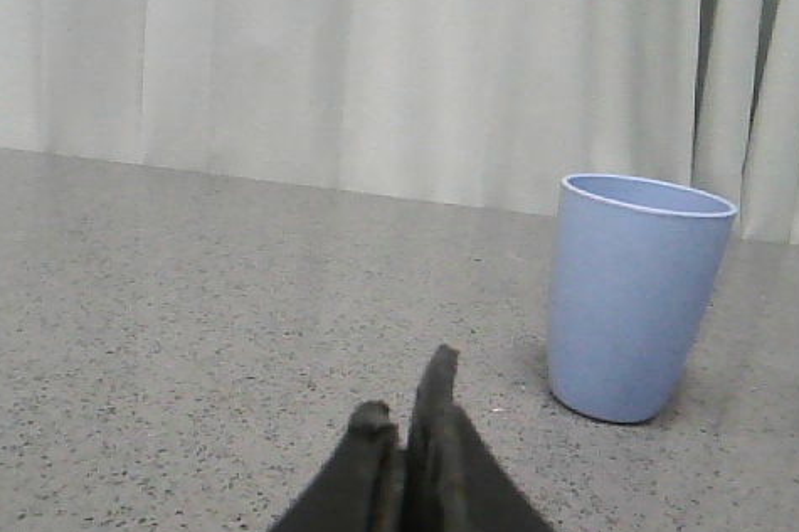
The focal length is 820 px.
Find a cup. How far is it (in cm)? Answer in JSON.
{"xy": [640, 243], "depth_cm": 34.8}
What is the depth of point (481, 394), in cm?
40.0
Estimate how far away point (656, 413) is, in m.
0.397
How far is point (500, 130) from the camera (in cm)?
77.9
